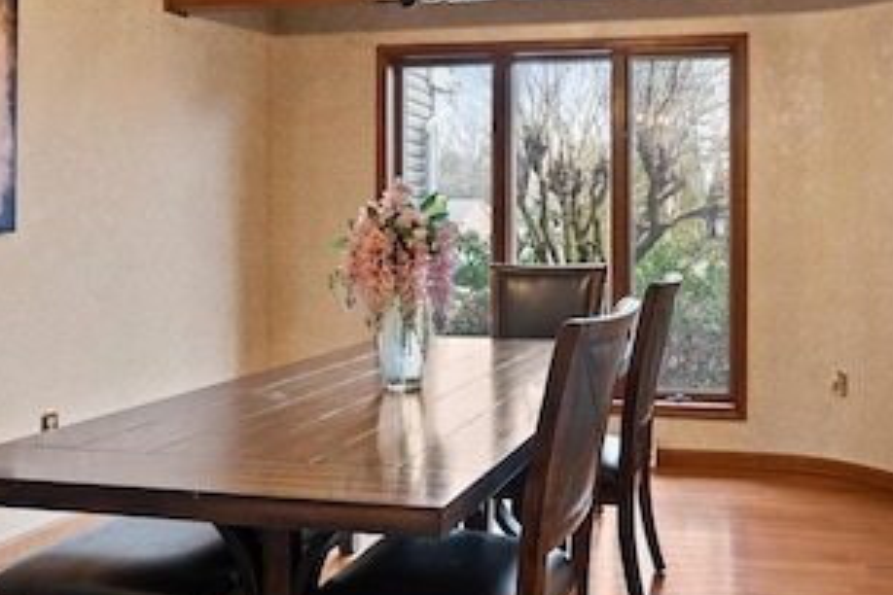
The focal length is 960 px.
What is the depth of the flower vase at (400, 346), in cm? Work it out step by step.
Opposite edges: (417, 302), (406, 391)
True span ≈ 23.4 cm
Apparent span = √((417 - 406)² + (391 - 302)²) = 90 px
Depth = focal length × true span / apparent span = 960 × 23.4 / 90 = 249.6 cm
